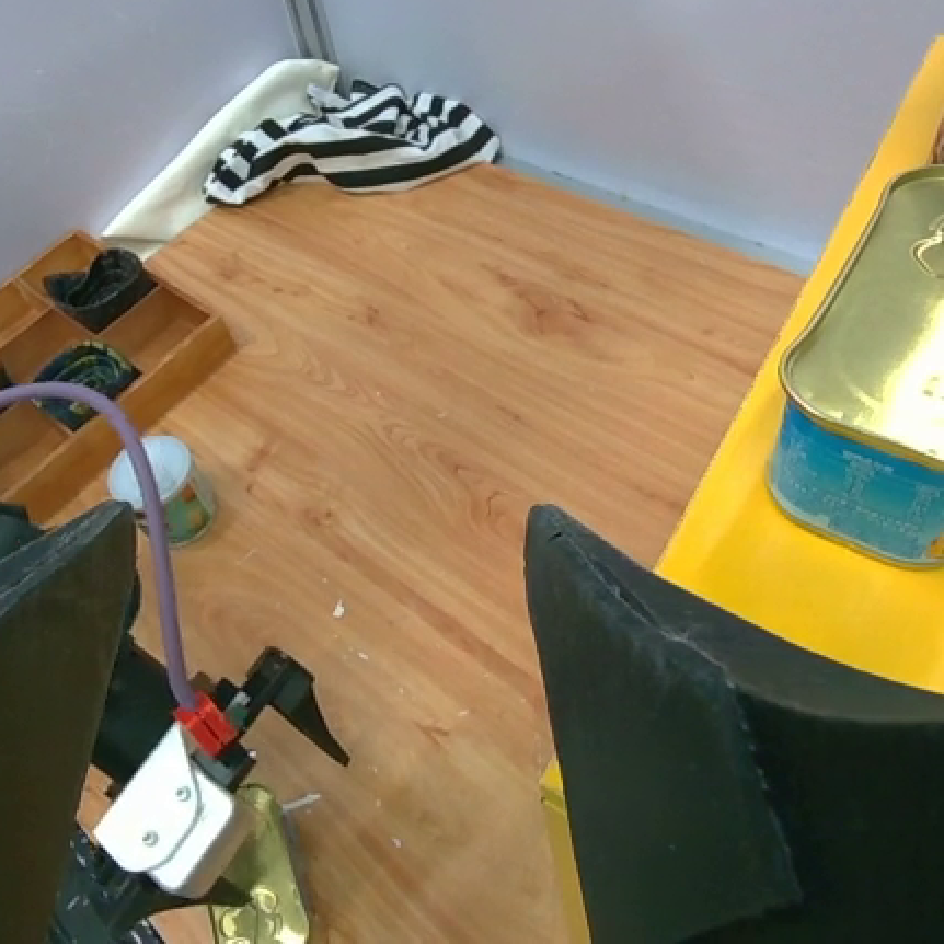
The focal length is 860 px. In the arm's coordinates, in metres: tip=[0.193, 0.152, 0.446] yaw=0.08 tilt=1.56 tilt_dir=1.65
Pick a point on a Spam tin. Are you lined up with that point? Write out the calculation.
Spam tin: pixel (927, 369)
Where the gripper would land if it went straight down: (512, 932)
Gap right in the picture ≈ 0.131 m
Gap up in the picture ≈ 0.053 m
Picture right, in the arm's axes = (cos(yaw), sin(yaw)) = (cos(0.08), sin(0.08)) = (0.997, 0.080)
Picture up, in the arm's axes = (-sin(yaw), cos(yaw)) = (-0.080, 0.997)
Move = gap right × picture right + gap up × picture up = 0.131 × (0.997, 0.080) + 0.053 × (-0.080, 0.997) = (0.126, 0.063) m
Target = tip + move = (0.193, 0.152) + (0.126, 0.063) = (0.319, 0.215) m
Length of the move = √(0.126² + 0.063²) = 0.141 m
Lined up (within 0.02 m)? 0.141 ≥ 0.02, so no
